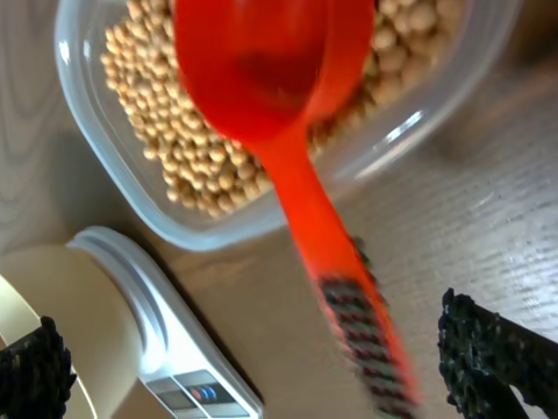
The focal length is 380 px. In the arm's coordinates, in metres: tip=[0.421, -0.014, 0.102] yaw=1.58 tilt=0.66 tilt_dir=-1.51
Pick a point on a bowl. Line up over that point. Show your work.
Bowl: pixel (407, 121)
Going straight down, the gripper lands at: (388, 199)
Offset right in the picture ~ 0.017 m
Offset up in the picture ~ 0.051 m
Picture right, in the arm's axes = (cos(yaw), sin(yaw)) = (cos(1.58), sin(1.58)) = (-0.009, 1.000)
Picture up, in the arm's axes = (-sin(yaw), cos(yaw)) = (-1.000, -0.009)
Move = offset right * picture right + offset up * picture up = 0.017 * (-0.009, 1.000) + 0.051 * (-1.000, -0.009) = (-0.051, 0.017) m
New position = tip + move = (0.421, -0.014) + (-0.051, 0.017) = (0.370, 0.003) m
Length of the move = sqrt((-0.051)**2 + 0.017**2) = 0.054 m
Lined up before moving (within 0.02 m)? 0.054 >= 0.02, so no
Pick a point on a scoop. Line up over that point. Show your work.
Scoop: pixel (272, 52)
Going straight down, the gripper lands at: (388, 199)
Offset right in the picture ~ -0.030 m
Offset up in the picture ~ 0.064 m
Picture right, in the arm's axes = (cos(yaw), sin(yaw)) = (cos(1.58), sin(1.58)) = (-0.009, 1.000)
Picture up, in the arm's axes = (-sin(yaw), cos(yaw)) = (-1.000, -0.009)
Move = offset right * picture right + offset up * picture up = -0.030 * (-0.009, 1.000) + 0.064 * (-1.000, -0.009) = (-0.064, -0.031) m
New position = tip + move = (0.421, -0.014) + (-0.064, -0.031) = (0.357, -0.045) m
Length of the move = sqrt((-0.064)**2 + (-0.031)**2) = 0.071 m
Lined up before moving (within 0.02 m)? 0.071 >= 0.02, so no
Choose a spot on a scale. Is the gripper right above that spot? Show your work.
Scale: pixel (198, 385)
Going straight down, the gripper lands at: (388, 199)
Offset right in the picture ~ -0.125 m
Offset up in the picture ~ -0.213 m
Picture right, in the arm's axes = (cos(yaw), sin(yaw)) = (cos(1.58), sin(1.58)) = (-0.009, 1.000)
Picture up, in the arm's axes = (-sin(yaw), cos(yaw)) = (-1.000, -0.009)
Move = offset right * picture right + offset up * picture up = -0.125 * (-0.009, 1.000) + (-0.213) * (-1.000, -0.009) = (0.214, -0.123) m
New position = tip + move = (0.421, -0.014) + (0.214, -0.123) = (0.635, -0.137) m
Length of the move = sqrt(0.214**2 + (-0.123)**2) = 0.247 m
Lined up (within 0.02 m)? 0.247 >= 0.02, so no
